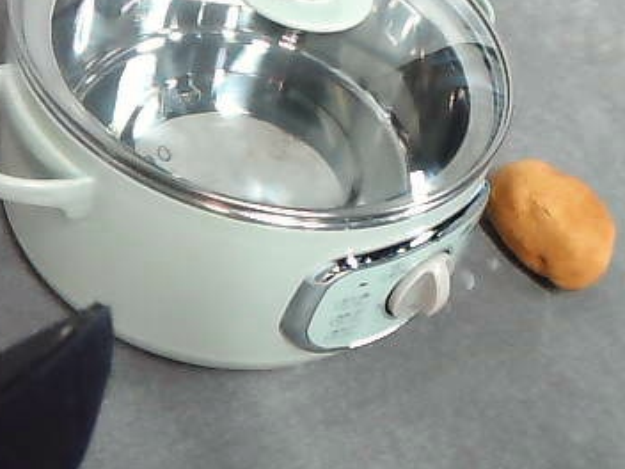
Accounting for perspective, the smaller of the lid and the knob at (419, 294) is the knob.
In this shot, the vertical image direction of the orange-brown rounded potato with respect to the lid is down.
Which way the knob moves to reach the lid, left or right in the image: left.
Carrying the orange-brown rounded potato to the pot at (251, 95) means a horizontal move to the left in the frame.
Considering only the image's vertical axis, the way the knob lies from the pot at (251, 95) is down.
